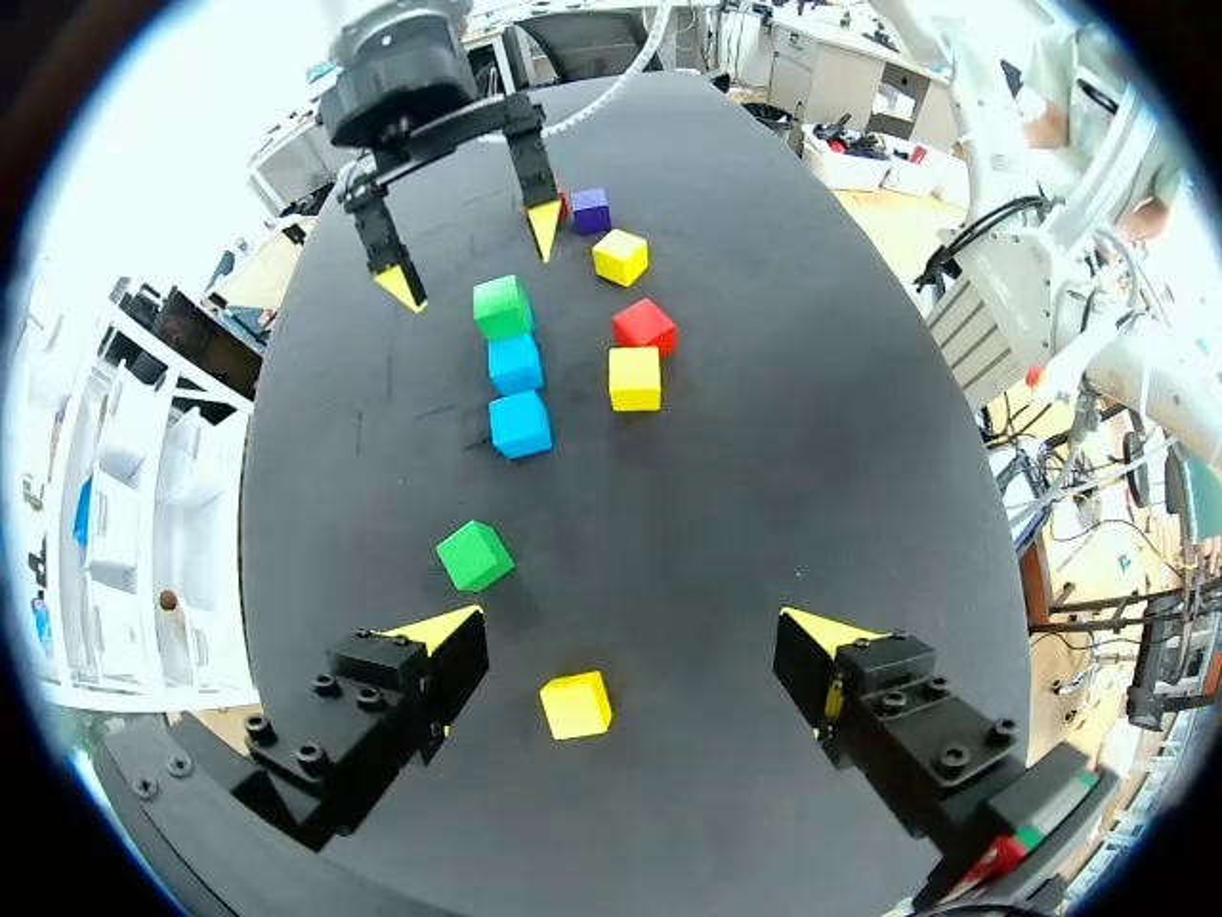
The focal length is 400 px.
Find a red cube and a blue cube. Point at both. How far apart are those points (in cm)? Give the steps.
Red cube: pixel (642, 325), depth ~ 24.7 cm
Blue cube: pixel (520, 415), depth ~ 23.5 cm
Gap across the image ~ 9.5 cm
Depth gap = 24.7 - 23.5 = 1.2 cm
Total distance = sqrt(gap across the image**2 + depth gap**2) = sqrt(9.5**2 + 1.2**2) = 9.6 cm
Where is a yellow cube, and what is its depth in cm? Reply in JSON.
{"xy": [621, 256], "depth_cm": 26.6}
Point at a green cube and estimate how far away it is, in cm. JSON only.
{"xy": [472, 554], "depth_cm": 21.2}
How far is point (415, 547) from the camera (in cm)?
24.5
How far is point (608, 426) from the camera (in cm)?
26.0
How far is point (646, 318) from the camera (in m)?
0.249
